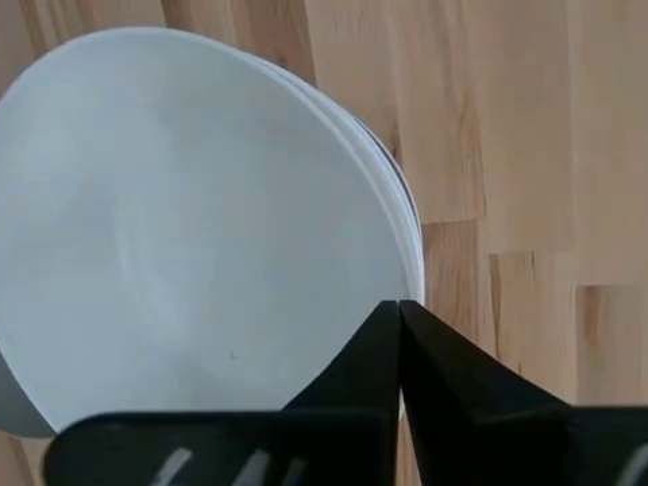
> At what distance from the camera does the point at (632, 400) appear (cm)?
24.0cm.
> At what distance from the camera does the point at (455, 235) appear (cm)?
24.6cm.
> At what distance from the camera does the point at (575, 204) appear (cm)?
22.4cm.
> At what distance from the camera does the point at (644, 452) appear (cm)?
3.4cm.
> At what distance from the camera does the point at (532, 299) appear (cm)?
24.2cm.
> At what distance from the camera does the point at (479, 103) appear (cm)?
22.6cm.
